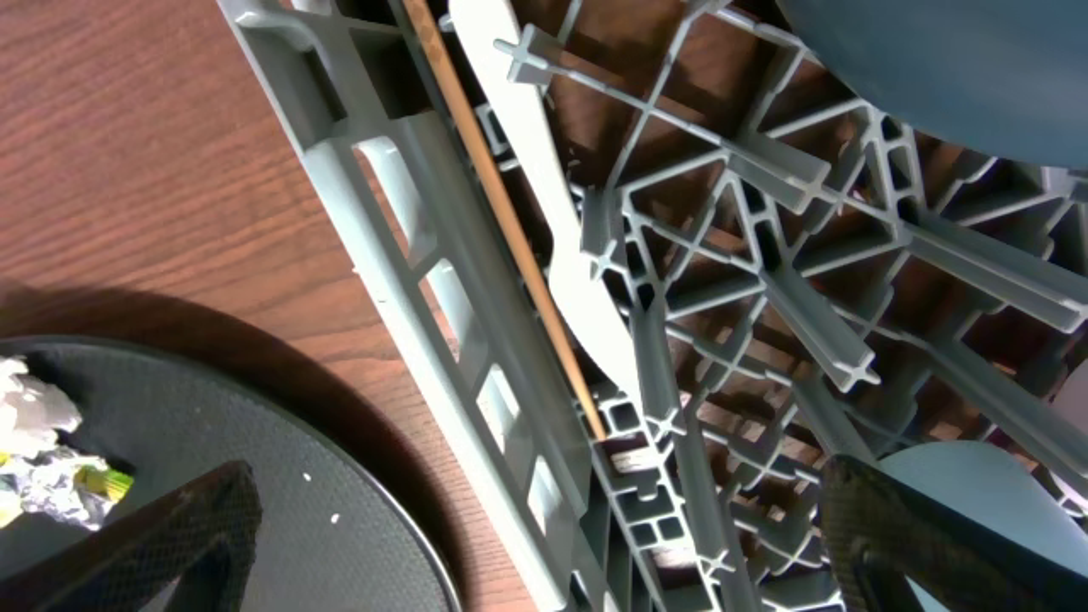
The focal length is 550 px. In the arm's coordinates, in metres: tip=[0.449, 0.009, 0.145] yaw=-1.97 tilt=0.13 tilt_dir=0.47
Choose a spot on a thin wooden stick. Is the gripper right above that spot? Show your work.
Thin wooden stick: pixel (519, 245)
Going straight down, the gripper lands at: (574, 286)
Gap right in the image ≈ -0.022 m
Gap up in the image ≈ 0.014 m
Image right, in the arm's axes = (cos(yaw), sin(yaw)) = (cos(-1.97), sin(-1.97)) = (-0.389, -0.921)
Image up, in the arm's axes = (-sin(yaw), cos(yaw)) = (0.921, -0.389)
Move = gap right · image right + gap up · image up = -0.022 · (-0.389, -0.921) + 0.014 · (0.921, -0.389) = (0.021, 0.015) m
Goal = tip + move = (0.449, 0.009) + (0.021, 0.015) = (0.470, 0.024) m
Length of the move = √(0.021² + 0.015²) = 0.026 m
Lined up (within 0.02 m)? 0.026 ≥ 0.02, so no
